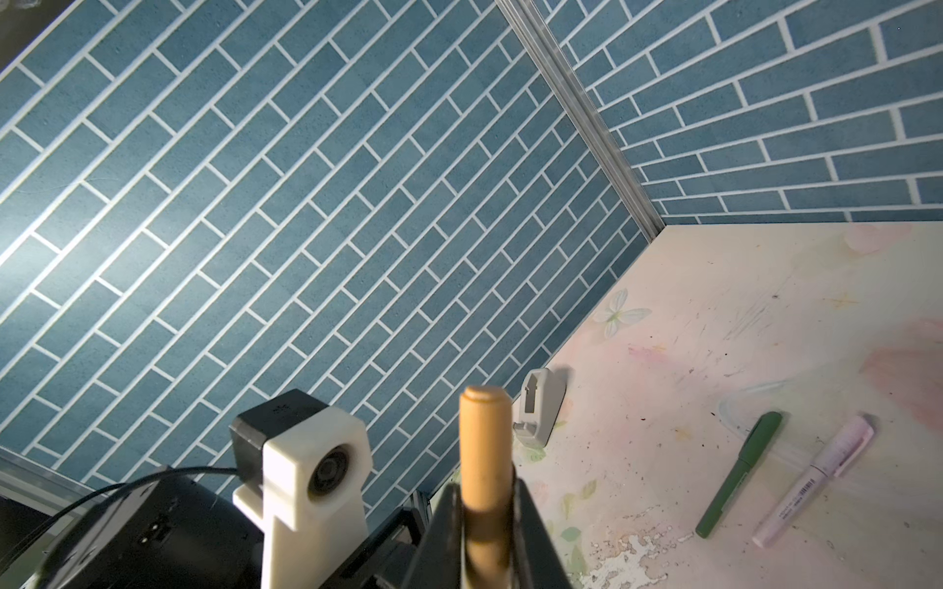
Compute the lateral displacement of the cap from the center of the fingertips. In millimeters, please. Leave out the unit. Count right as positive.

+2

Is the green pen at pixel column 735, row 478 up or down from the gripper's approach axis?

down

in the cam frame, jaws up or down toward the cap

up

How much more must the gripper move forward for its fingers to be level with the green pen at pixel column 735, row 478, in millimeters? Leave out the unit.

158

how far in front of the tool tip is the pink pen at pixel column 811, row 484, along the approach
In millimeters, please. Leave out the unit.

128

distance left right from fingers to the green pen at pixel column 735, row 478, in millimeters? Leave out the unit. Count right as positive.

+256

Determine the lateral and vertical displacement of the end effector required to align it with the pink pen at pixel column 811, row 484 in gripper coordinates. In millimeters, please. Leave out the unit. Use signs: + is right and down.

(+290, +169)

